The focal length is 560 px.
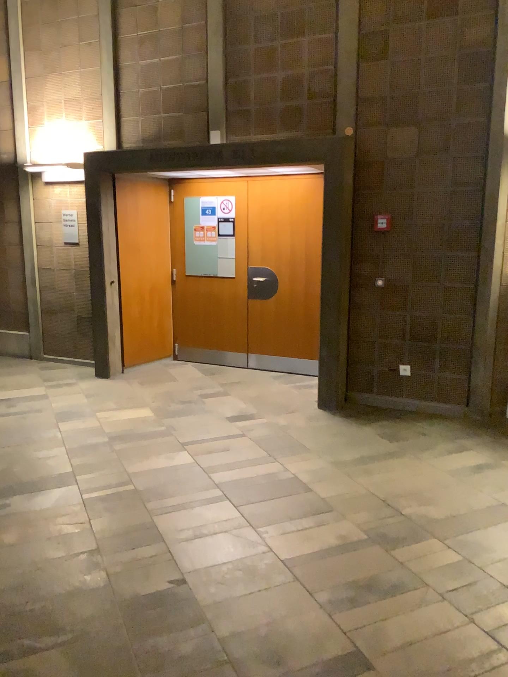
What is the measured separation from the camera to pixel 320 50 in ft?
15.4

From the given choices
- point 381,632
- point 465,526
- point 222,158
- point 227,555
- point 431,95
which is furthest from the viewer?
point 222,158

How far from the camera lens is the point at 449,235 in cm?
452

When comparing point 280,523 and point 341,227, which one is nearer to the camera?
point 280,523

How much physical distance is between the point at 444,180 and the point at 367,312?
124cm

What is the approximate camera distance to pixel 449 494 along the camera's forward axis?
10.7ft

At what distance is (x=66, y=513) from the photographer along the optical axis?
9.86ft

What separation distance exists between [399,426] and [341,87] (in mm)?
2818

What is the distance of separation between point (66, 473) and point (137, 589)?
131 centimetres

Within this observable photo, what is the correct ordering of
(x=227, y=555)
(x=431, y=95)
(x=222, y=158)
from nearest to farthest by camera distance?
(x=227, y=555) → (x=431, y=95) → (x=222, y=158)

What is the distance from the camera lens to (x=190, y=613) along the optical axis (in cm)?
223

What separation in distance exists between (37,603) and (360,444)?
2414 mm

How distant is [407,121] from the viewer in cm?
450

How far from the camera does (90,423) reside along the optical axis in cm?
438

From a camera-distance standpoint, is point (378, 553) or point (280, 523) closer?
point (378, 553)

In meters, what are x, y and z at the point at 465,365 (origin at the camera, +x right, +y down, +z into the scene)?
(1.76, 0.28, 4.64)

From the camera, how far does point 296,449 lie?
12.9 ft

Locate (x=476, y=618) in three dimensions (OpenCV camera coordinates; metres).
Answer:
(0.89, 1.14, 2.23)

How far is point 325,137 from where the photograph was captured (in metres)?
4.73

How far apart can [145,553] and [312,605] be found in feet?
2.74

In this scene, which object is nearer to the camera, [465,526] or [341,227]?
[465,526]

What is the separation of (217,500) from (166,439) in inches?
39.7

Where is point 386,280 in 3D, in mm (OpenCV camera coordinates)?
(1136, -433, 4785)
